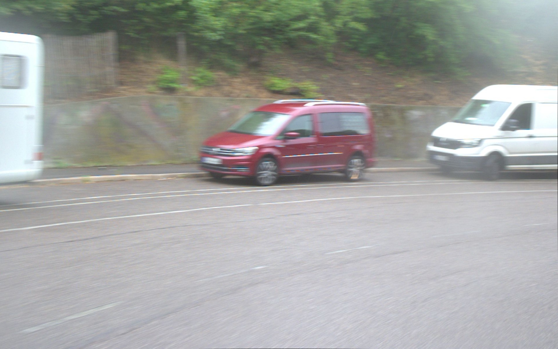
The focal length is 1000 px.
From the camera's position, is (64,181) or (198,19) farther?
(198,19)

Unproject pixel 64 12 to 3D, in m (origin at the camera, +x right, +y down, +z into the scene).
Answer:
(-4.97, -3.68, 23.26)

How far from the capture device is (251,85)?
2774 centimetres

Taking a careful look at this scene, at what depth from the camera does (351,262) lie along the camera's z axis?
1220 cm

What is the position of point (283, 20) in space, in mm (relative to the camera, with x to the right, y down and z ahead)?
(182, -4208, 28124)

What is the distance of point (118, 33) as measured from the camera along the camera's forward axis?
81.0ft

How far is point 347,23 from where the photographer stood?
2987cm

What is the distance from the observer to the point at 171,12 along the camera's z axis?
87.8 ft

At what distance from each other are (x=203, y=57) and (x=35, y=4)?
606 centimetres

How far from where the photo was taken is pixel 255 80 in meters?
28.0

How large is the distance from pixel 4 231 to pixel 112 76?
12.0 meters

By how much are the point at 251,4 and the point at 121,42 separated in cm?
673

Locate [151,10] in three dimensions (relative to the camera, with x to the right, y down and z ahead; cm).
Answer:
(-331, -418, 2618)

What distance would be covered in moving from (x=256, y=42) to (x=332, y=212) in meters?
11.4

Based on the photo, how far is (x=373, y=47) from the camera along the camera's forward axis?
3238 cm

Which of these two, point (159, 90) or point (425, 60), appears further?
point (425, 60)

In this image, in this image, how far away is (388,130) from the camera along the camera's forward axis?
97.9 feet

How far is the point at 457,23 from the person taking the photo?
32.5m

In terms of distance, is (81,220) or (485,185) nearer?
(81,220)

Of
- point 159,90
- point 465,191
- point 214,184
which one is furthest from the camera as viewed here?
point 159,90

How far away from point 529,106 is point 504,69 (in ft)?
26.7

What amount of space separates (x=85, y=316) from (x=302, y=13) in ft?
67.7

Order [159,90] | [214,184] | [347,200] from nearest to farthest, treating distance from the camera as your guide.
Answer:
[347,200] < [214,184] < [159,90]
